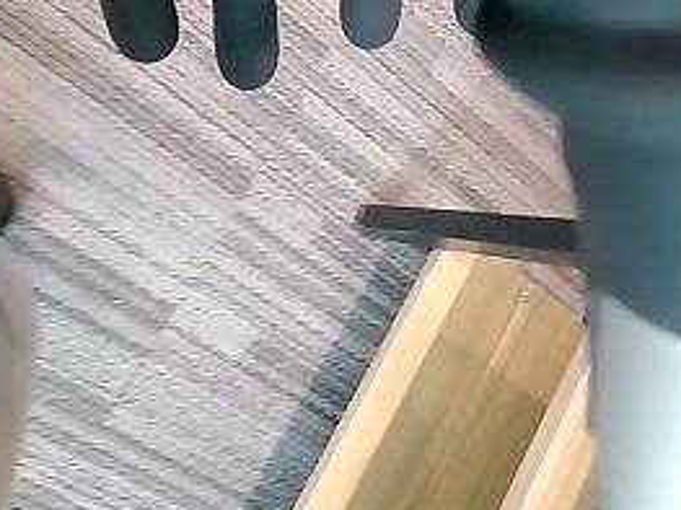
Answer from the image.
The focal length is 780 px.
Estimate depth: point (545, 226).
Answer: 502 millimetres.
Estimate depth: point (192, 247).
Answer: 617 millimetres.
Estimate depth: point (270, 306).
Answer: 659 millimetres.
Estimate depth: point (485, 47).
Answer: 62 millimetres.
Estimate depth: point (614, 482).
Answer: 71 millimetres.
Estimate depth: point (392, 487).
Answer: 587 millimetres.
